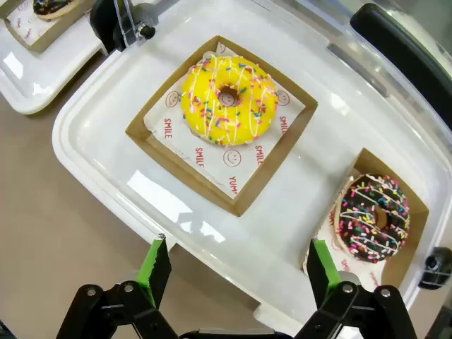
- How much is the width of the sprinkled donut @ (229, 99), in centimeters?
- 8.9 cm
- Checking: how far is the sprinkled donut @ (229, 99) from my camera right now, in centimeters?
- 24.5 cm
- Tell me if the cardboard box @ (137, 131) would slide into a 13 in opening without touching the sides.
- Yes
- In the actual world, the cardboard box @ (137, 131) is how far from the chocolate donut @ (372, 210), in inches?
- 9.4 in
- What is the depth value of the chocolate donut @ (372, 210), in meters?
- 0.223 m
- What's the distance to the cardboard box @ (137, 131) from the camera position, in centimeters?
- 22.7 cm
